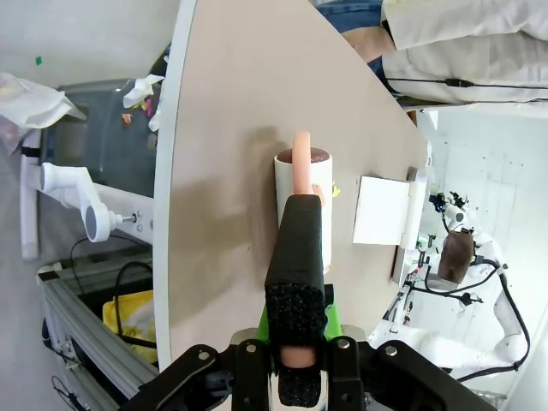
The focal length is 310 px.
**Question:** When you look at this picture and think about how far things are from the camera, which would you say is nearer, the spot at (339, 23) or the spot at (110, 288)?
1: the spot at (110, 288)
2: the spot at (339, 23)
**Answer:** 2

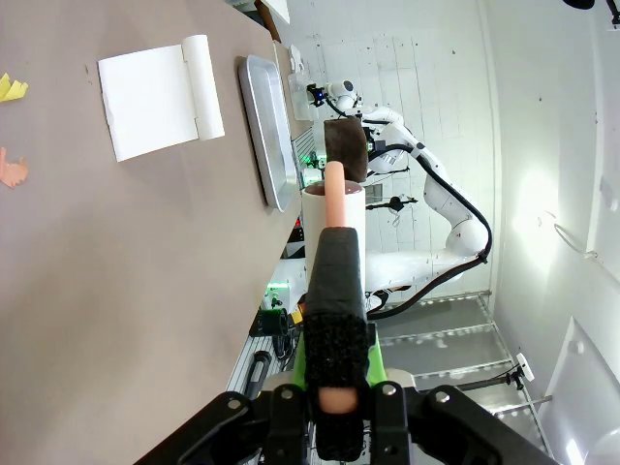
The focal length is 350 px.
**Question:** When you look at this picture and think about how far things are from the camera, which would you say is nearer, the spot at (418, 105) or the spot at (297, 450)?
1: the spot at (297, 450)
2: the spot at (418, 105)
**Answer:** 1

